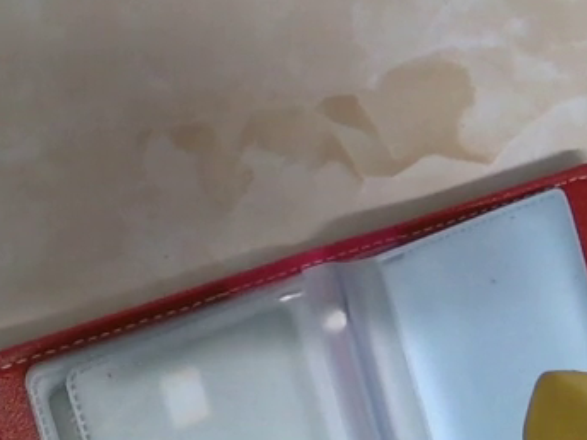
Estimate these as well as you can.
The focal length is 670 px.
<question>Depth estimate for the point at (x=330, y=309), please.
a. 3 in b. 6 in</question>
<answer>b.</answer>
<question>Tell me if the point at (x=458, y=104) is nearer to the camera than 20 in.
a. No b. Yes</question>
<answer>b.</answer>
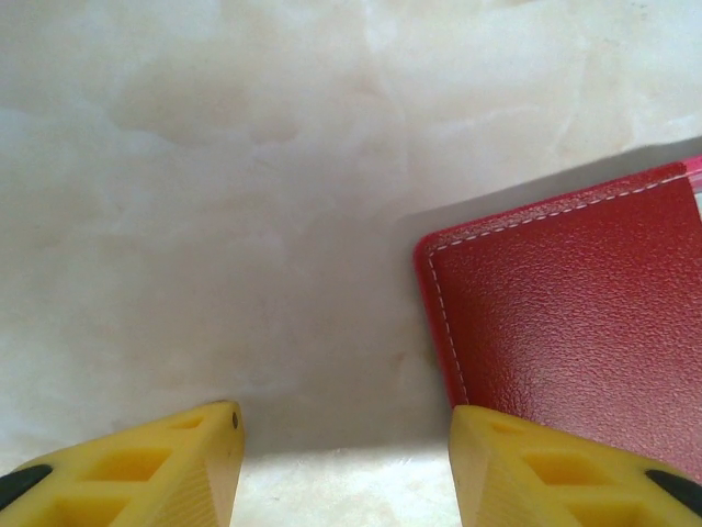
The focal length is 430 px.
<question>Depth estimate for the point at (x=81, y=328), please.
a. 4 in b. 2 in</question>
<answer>a.</answer>
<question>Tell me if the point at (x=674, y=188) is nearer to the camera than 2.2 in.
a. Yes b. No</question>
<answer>b.</answer>
